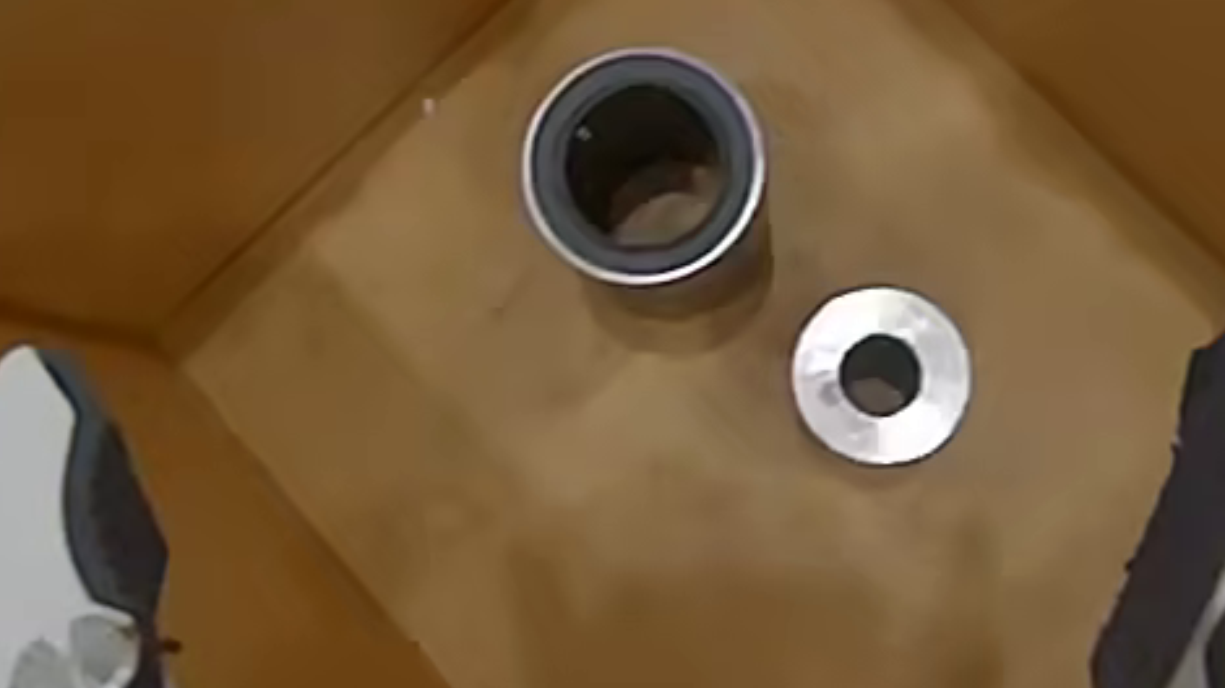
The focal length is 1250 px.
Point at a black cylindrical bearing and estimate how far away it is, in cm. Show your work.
Location: (642, 152)
Endpoints: (643, 50), (643, 306)
Size in the image = 306 - 50 = 256 px
True size ~ 5.4 cm
Depth = focal length * true size / size in the image = 1250 * 5.4 / 256 = 26.4 cm
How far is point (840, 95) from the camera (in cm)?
32.6
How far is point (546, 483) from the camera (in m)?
0.32
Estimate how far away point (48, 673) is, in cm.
8.5
